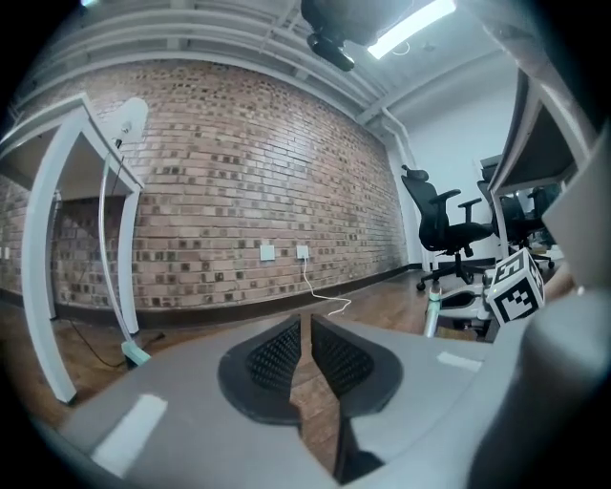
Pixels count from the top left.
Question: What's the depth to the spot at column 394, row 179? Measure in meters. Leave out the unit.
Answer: 2.217

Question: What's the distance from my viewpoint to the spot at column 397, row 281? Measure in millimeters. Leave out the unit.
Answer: 1386

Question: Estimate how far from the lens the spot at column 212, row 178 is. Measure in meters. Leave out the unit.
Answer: 0.733

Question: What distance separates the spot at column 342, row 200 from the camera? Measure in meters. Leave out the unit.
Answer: 1.315

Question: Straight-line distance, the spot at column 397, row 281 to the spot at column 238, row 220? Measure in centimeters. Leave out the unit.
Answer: 162.1

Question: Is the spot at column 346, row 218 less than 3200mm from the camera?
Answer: yep

